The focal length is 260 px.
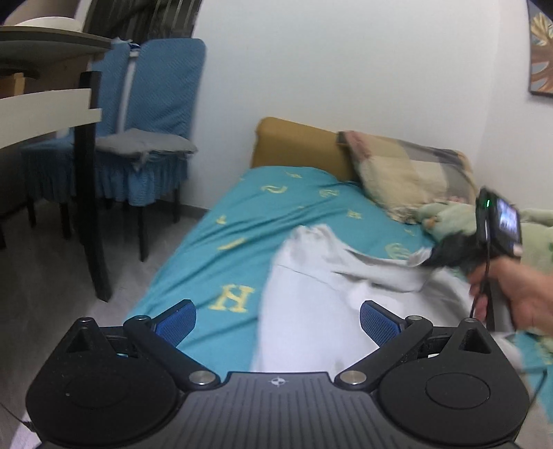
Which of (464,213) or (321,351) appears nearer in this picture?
(321,351)

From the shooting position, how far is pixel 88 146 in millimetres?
472

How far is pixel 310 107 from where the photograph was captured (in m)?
1.019

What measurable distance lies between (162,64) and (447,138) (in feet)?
4.686

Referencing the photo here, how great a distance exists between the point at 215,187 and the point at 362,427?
4.121 ft

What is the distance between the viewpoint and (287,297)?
306 millimetres

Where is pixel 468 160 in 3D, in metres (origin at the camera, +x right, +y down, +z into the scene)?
(0.926, -0.389, 0.959)

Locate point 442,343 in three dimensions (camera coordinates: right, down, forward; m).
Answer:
(0.064, 0.040, 0.080)

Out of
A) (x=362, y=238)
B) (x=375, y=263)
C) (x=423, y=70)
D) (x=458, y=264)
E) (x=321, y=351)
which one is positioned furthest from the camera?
(x=423, y=70)

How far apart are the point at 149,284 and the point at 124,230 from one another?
0.415 m

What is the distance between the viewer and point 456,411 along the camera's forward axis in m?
0.039

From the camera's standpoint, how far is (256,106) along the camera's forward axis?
40.68 inches

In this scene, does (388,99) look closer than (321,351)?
No

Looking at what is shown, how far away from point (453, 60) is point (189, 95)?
51.73 inches

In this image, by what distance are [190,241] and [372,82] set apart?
1048 mm

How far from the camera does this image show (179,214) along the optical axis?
124.2cm

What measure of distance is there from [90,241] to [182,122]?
2.257 feet

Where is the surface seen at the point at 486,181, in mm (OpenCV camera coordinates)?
(1050, -297, 965)

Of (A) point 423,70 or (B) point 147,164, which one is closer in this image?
(B) point 147,164

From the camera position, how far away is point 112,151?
2.257ft

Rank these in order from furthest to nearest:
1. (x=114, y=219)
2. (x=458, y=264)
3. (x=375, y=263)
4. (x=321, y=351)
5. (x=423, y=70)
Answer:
(x=114, y=219) → (x=423, y=70) → (x=375, y=263) → (x=458, y=264) → (x=321, y=351)

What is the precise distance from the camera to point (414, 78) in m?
0.901

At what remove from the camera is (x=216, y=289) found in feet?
1.033
